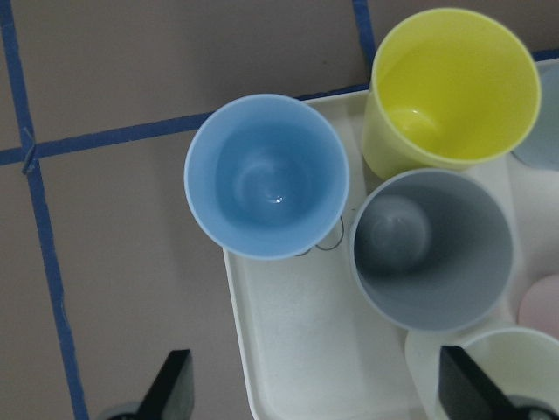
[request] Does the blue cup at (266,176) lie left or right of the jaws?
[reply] Left, no doubt.
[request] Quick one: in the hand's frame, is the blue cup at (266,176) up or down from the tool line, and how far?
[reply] Go 0.068 m up.
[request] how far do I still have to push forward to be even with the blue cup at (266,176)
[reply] Looks like 0.111 m.
